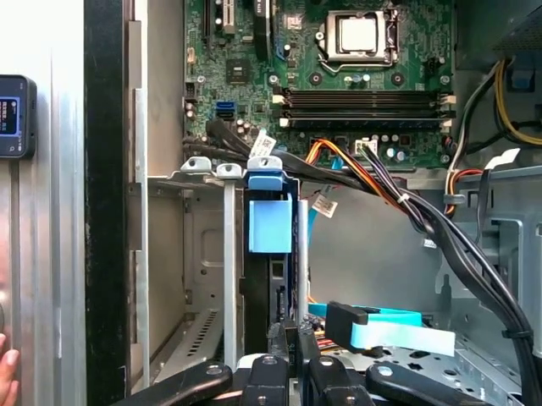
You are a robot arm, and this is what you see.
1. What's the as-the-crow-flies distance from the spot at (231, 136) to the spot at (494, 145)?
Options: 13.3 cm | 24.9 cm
24.9 cm
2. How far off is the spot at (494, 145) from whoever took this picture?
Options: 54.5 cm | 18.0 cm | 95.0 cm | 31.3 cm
31.3 cm
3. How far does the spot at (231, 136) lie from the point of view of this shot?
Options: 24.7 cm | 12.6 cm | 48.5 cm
24.7 cm
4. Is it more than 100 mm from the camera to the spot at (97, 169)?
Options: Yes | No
Yes
